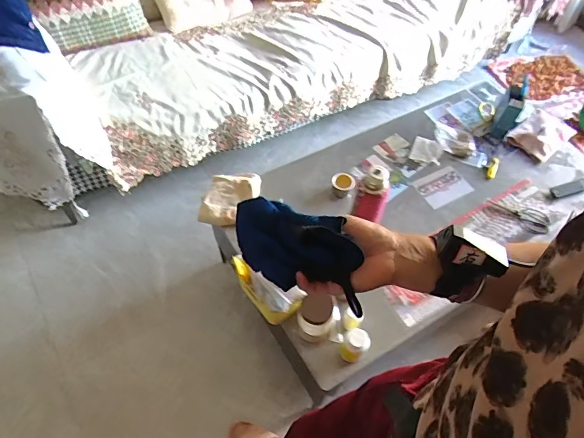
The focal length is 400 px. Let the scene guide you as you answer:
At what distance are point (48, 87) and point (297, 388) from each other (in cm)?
126.1

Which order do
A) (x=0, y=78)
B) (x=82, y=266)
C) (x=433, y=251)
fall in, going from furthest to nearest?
1. (x=82, y=266)
2. (x=0, y=78)
3. (x=433, y=251)

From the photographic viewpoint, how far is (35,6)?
160.9cm

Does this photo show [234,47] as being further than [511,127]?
Yes

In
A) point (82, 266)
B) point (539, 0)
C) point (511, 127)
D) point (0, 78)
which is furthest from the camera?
point (539, 0)

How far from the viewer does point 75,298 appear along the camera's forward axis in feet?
5.010

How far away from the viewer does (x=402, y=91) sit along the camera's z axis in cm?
214.0

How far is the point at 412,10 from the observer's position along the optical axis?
204.9 centimetres

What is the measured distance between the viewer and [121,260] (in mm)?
1667

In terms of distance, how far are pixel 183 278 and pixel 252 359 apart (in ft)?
1.510

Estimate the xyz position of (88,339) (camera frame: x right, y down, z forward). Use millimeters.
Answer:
(-739, 442, 1446)

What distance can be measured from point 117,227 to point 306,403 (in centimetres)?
111.4

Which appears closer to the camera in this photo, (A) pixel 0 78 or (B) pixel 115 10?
(A) pixel 0 78

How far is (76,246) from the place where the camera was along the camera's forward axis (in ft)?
5.755

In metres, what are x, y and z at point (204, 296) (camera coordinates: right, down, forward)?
(-0.342, 0.308, 1.565)

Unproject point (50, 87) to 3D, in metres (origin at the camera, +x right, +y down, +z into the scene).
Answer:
(-0.760, -0.410, 1.335)

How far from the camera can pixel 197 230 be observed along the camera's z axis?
1.761 meters

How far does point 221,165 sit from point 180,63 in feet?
1.508

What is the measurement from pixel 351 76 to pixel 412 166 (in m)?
0.676

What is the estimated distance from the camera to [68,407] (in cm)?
132.0

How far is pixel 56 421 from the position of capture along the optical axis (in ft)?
4.234

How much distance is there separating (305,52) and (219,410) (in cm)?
148.5

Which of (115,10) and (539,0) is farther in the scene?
(539,0)
